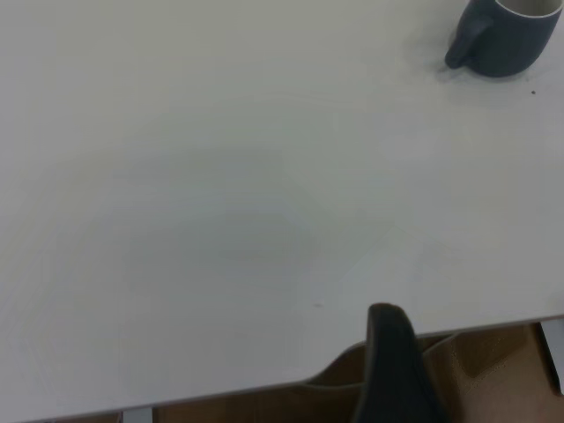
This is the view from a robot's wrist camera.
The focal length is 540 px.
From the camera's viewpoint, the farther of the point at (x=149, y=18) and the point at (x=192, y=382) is the point at (x=149, y=18).
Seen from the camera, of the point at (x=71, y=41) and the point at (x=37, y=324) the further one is the point at (x=71, y=41).
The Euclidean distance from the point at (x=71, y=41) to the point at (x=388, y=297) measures 43.8cm.
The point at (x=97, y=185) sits 52.9cm from the camera.
